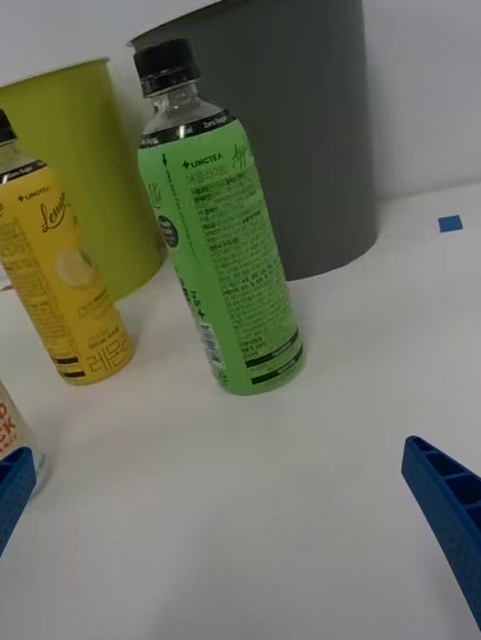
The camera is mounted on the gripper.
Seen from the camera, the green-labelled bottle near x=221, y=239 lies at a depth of 27.3cm.
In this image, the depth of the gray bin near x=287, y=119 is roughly 38.4cm.
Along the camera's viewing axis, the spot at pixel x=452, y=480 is 12.6cm out.
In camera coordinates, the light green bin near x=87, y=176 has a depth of 47.5cm.
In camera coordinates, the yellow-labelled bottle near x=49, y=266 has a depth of 34.6cm.
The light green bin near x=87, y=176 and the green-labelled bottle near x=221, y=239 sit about 26.2cm from each other.
